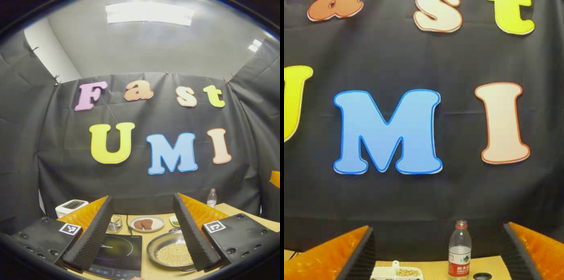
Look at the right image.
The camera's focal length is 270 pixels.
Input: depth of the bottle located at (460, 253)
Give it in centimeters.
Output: It's about 63.2 centimeters away.
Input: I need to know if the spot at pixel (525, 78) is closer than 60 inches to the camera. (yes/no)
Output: yes
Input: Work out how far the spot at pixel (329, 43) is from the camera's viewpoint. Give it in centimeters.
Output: Its depth is about 83.8 centimeters.
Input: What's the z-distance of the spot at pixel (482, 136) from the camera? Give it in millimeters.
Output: It's roughly 822 millimeters from the lens.
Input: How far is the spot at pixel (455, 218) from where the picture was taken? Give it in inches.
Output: About 31.6 inches from the camera.
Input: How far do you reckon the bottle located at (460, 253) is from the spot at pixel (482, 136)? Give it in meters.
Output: Best guess: 0.416 meters.
